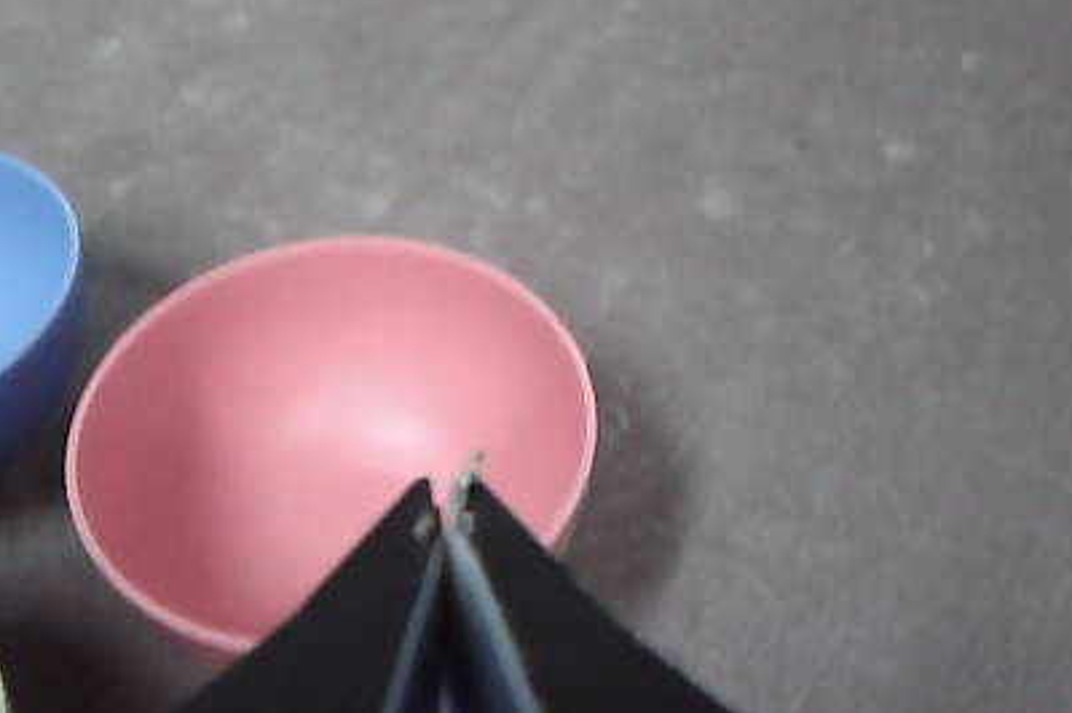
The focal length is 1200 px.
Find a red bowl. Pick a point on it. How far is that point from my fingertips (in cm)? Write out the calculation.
Where the fingertips would meet: at (446, 508), depth ≈ 13.4 cm
Red bowl: at (261, 414), depth ≈ 40.8 cm
Ahead = object depth − fingertip depth = 40.8 − 13.4 = 27.4 cm
Right of the fingertips ≈ -6.3 cm
Down from the fingertips ≈ 2.1 cm
Total distance = √(ahead² + right² + down²) = √(27.4² + (-6.3)² + 2.1²) = 28.2 cm
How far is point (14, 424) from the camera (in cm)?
38.7
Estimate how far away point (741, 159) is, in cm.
53.3
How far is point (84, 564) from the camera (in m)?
0.398
